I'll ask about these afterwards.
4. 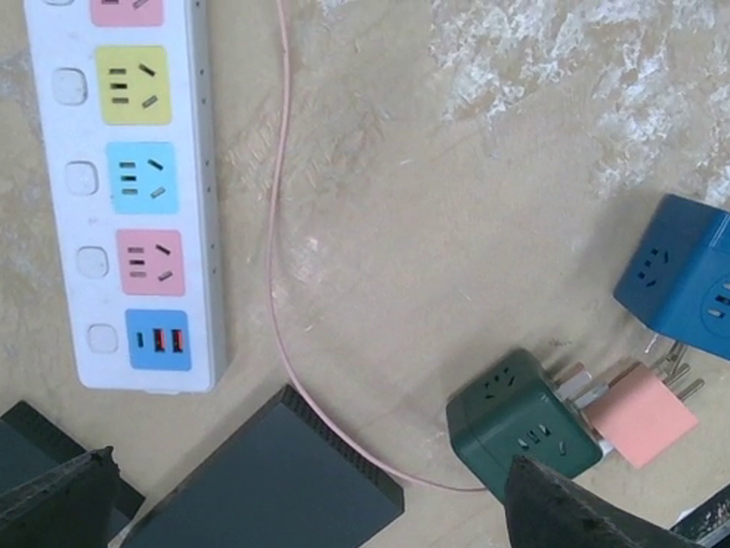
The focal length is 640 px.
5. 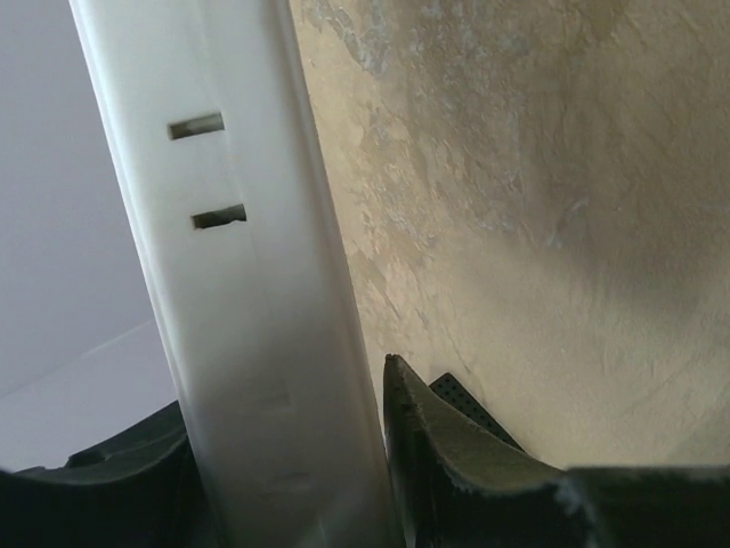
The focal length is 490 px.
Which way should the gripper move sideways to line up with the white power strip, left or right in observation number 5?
left
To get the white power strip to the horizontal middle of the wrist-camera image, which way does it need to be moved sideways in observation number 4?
right
